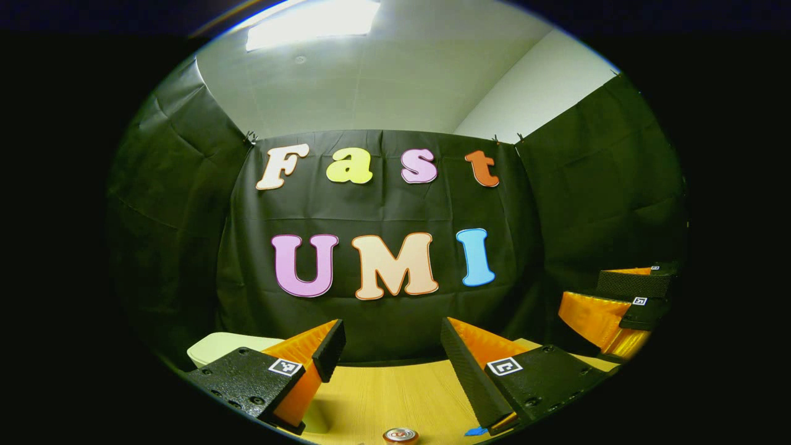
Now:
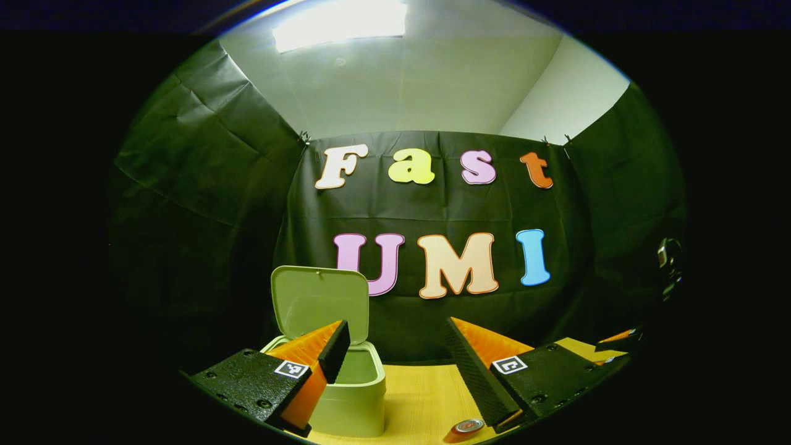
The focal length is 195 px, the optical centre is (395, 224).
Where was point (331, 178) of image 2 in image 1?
[271, 179]
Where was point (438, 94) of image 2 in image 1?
[393, 93]
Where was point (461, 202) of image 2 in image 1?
[399, 201]
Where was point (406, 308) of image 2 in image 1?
[344, 309]
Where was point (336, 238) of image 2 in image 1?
[273, 240]
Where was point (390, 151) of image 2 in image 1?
[331, 151]
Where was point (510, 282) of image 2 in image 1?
[451, 282]
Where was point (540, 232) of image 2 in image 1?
[482, 231]
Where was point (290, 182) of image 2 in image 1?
[234, 183]
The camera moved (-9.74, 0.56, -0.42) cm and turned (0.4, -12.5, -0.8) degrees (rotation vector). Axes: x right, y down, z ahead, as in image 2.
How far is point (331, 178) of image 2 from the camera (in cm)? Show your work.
Same point in image 1: (271, 179)
Lens distortion: too large to triangulate
Depth by eye ~ 93.5 cm
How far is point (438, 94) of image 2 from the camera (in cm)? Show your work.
Same point in image 1: (393, 93)
Lens distortion: too large to triangulate
Depth by eye ~ 152.5 cm
